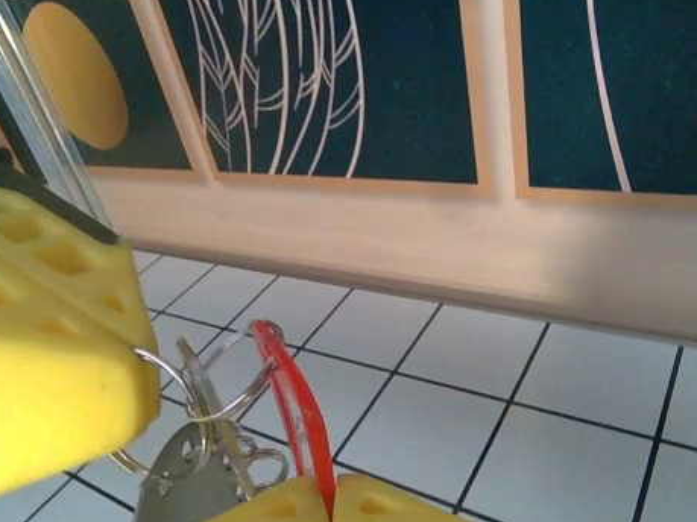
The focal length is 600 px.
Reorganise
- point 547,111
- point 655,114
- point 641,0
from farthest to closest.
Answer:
1. point 547,111
2. point 655,114
3. point 641,0

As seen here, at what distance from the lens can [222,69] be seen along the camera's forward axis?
0.594 meters

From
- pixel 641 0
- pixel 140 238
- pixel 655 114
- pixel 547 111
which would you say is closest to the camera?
pixel 641 0

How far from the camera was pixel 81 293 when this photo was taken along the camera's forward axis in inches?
3.85

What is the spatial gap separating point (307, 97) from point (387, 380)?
268 millimetres

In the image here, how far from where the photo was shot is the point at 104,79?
695 mm

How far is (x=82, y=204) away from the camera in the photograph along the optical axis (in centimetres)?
83.2

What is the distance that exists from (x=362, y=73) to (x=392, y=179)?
0.100 meters

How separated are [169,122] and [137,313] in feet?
2.048

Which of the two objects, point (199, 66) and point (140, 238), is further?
point (140, 238)

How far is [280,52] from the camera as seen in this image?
548 millimetres

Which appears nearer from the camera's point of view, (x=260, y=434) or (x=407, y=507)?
(x=407, y=507)

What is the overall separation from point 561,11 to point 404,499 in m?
0.413

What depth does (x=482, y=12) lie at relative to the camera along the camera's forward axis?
0.441 meters

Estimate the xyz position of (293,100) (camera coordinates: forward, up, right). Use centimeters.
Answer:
(57.0, 15.0, -5.2)

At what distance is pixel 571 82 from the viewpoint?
17.17 inches

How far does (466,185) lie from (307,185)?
17.4 cm

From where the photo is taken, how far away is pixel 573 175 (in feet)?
1.549

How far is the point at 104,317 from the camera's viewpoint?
0.095 meters

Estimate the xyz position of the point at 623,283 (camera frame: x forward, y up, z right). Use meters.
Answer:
(0.499, -0.018, 0.224)

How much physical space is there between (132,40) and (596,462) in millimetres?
589

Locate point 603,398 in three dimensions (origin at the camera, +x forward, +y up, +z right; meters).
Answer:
(0.440, -0.100, 0.185)
